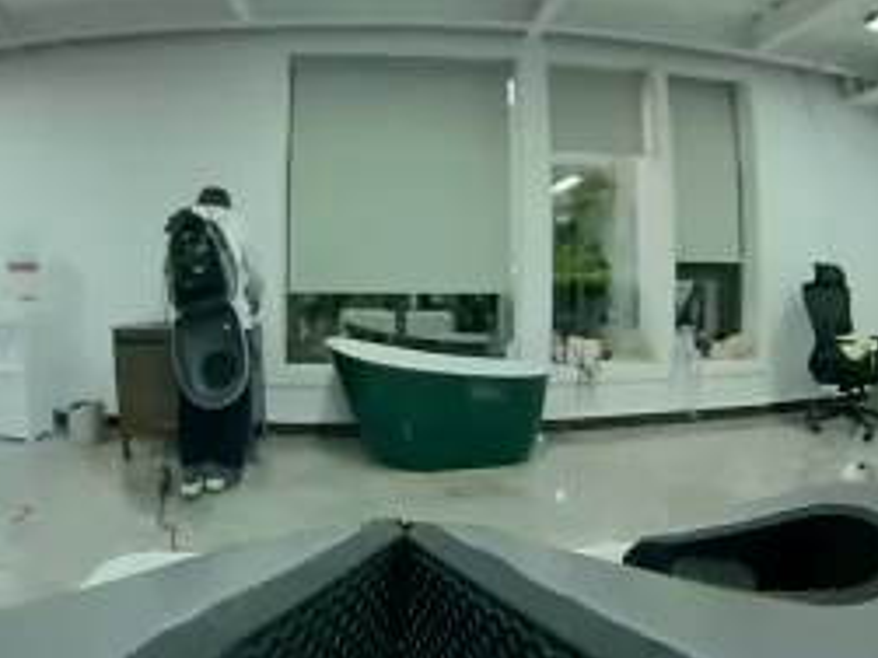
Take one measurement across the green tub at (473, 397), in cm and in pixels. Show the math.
True size ≈ 112.6 cm
Edge pixels: (343, 398), (541, 425)
Size in the image = √((541 − 343)² + (425 − 398)²) = 200 px
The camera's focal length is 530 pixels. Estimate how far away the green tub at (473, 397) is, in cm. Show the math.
Distance from the camera = focal length × true size ÷ size in the image = 530 × 112.6 ÷ 200 = 298.4 cm
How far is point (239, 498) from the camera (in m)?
2.362
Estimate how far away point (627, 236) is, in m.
3.718
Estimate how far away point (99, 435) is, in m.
3.036
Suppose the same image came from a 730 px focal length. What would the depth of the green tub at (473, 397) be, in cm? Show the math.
Distance from the camera = focal length × true size ÷ size in the image = 730 × 112.6 ÷ 200 = 411.0 cm
